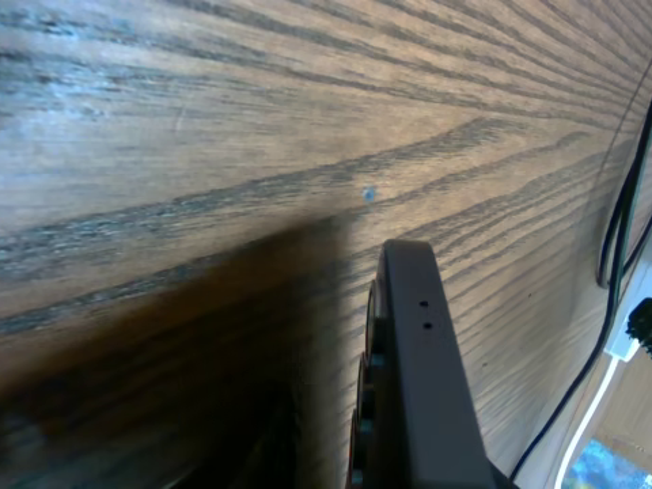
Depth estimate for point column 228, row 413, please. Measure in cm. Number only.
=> 8.8
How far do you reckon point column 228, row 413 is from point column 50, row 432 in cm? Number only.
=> 3.1
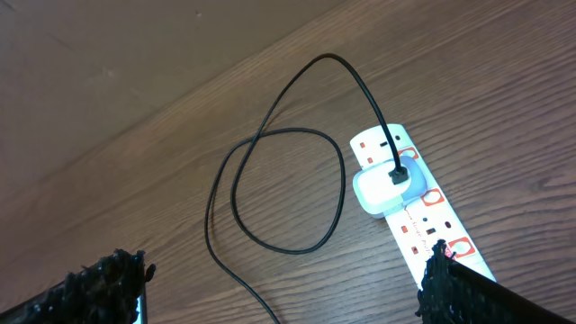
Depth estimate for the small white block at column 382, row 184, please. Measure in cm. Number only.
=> 29.4
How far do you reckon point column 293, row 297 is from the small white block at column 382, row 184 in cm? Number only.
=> 17.2
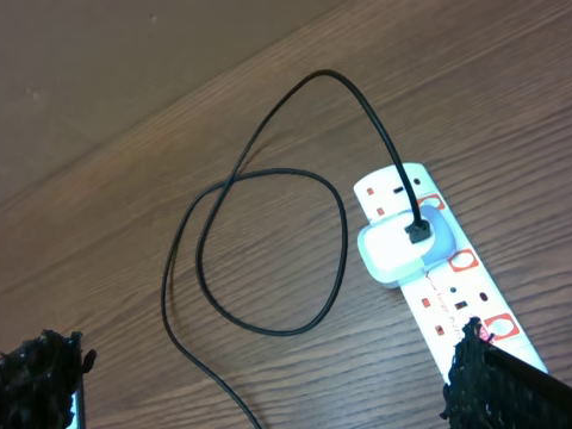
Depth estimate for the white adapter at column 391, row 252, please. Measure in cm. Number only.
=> 29.9
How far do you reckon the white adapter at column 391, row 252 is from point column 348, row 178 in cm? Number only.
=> 12.1
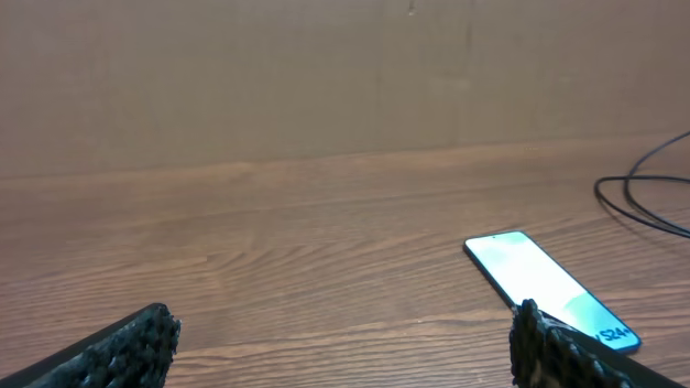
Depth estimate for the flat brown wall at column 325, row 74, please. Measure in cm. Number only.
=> 56.7
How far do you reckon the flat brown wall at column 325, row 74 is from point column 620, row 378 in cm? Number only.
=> 55.8
